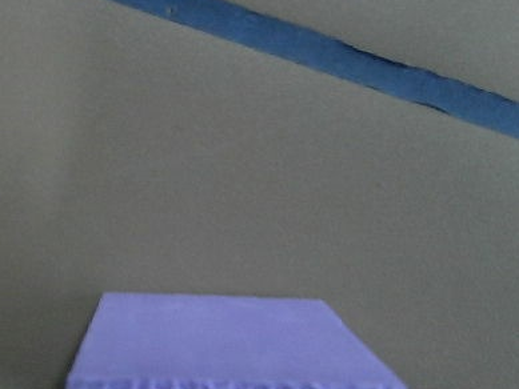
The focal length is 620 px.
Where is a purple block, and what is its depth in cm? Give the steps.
Location: (180, 375)
Opposite edges: (68, 375), (395, 375)
Span in pixels = 395 - 68 = 327 px
True span ≈ 6.0 cm
Depth = focal length × true span / span in pixels = 620 × 6.0 / 327 = 11.4 cm
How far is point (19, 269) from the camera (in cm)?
16.8
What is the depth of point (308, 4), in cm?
16.9
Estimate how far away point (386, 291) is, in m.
0.17
